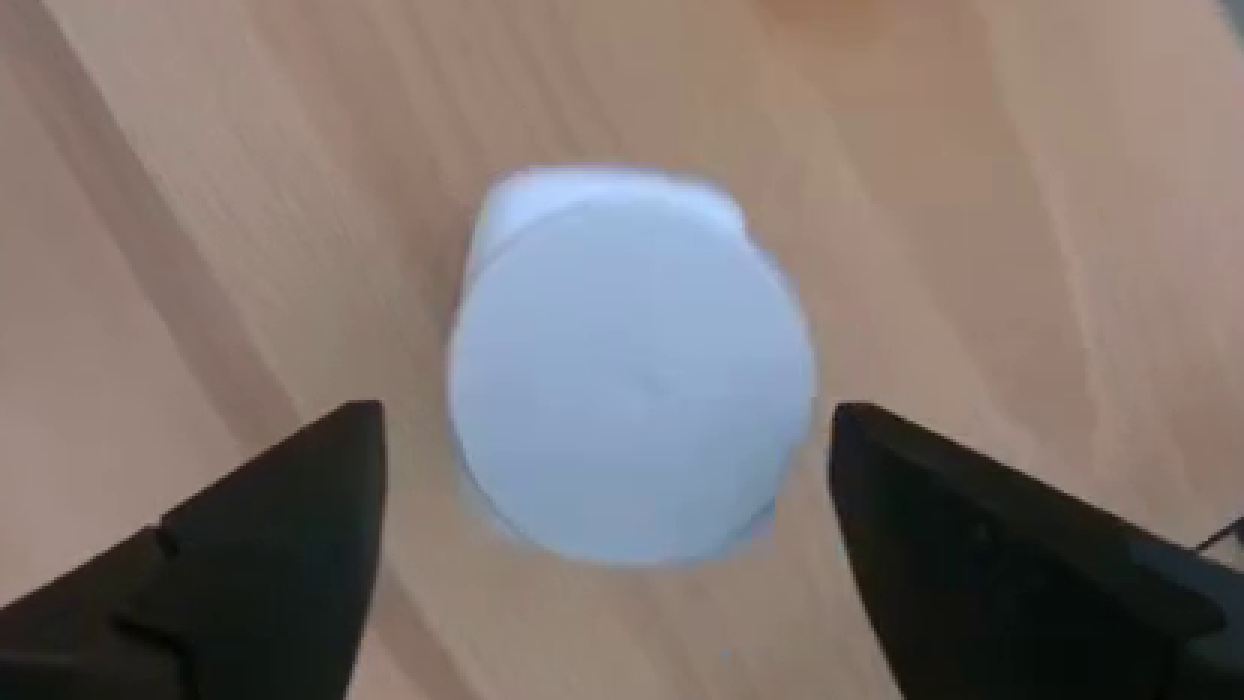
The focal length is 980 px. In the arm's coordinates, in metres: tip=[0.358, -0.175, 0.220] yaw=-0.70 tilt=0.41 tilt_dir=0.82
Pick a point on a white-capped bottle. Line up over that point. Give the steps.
White-capped bottle: pixel (626, 362)
Where the gripper would land: (624, 439)
Offset right in the picture ≈ -0.001 m
Offset up in the picture ≈ 0.009 m
Picture right, in the arm's axes = (cos(yaw), sin(yaw)) = (cos(-0.70), sin(-0.70)) = (0.765, -0.644)
Picture up, in the arm's axes = (-sin(yaw), cos(yaw)) = (0.644, 0.765)
Move = offset right · picture right + offset up · picture up = -0.001 · (0.765, -0.644) + 0.009 · (0.644, 0.765) = (0.005, 0.008) m
Goal = tip + move = (0.358, -0.175) + (0.005, 0.008) = (0.363, -0.167) m
Length of the move = √(0.005² + 0.008²) = 0.009 m
Already lined up (within 0.02 m)? 0.009 < 0.02, so yes
